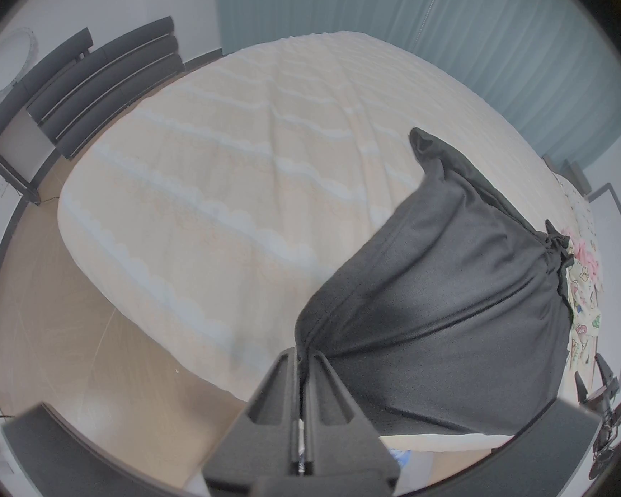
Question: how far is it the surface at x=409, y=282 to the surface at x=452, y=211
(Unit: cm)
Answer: ~10.3 cm

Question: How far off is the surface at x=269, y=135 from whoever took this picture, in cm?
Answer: ~17.8 cm

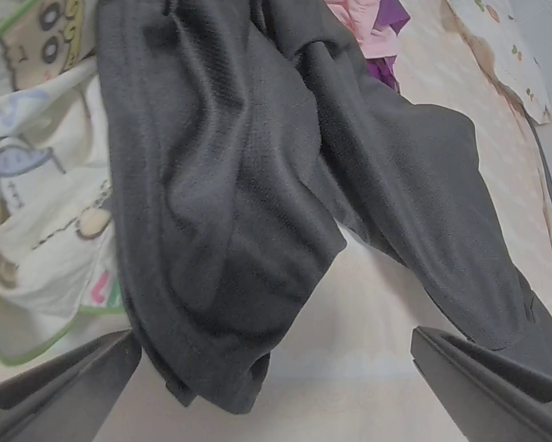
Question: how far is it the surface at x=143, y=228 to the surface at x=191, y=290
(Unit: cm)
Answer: ~2.9 cm

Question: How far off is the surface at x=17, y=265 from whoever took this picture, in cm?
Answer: ~6.4 cm

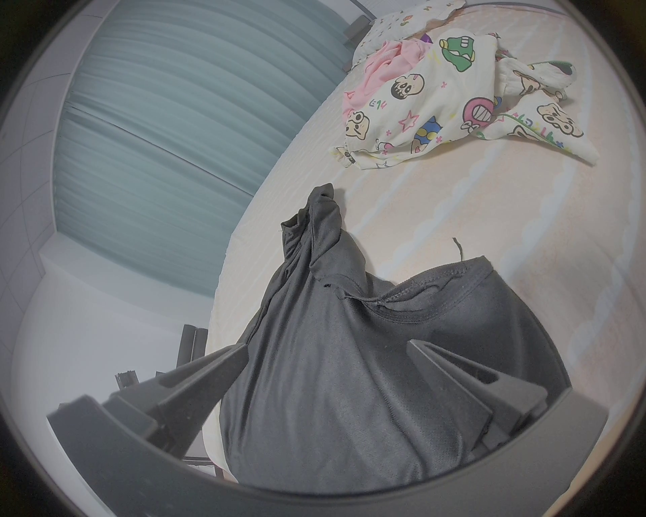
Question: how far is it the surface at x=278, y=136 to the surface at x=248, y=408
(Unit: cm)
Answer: ~162.0 cm

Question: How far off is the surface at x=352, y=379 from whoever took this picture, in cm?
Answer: ~14.3 cm

